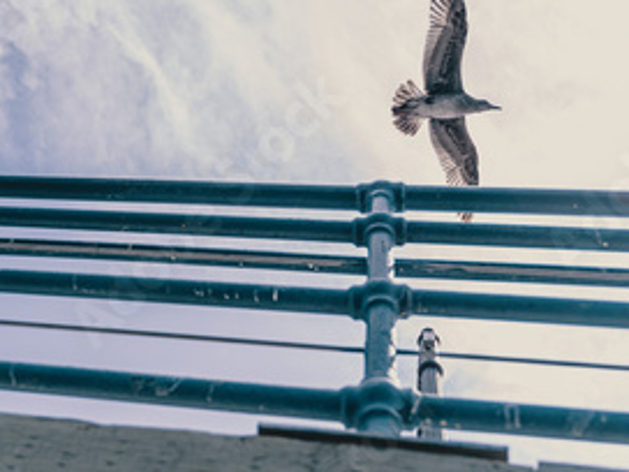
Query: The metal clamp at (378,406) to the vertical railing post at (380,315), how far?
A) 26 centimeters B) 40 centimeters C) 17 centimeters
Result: B
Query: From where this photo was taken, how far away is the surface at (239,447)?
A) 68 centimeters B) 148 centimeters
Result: B
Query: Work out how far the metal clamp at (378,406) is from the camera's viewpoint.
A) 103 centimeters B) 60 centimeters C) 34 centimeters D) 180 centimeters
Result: D
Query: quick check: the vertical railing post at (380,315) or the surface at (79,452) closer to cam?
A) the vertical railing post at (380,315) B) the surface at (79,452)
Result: B
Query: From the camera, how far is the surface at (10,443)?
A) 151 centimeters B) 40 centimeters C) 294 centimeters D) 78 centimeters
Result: A
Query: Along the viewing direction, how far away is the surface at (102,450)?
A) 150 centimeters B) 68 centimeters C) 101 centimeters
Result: A
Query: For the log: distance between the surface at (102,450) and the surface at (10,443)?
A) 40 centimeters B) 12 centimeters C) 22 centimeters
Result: B
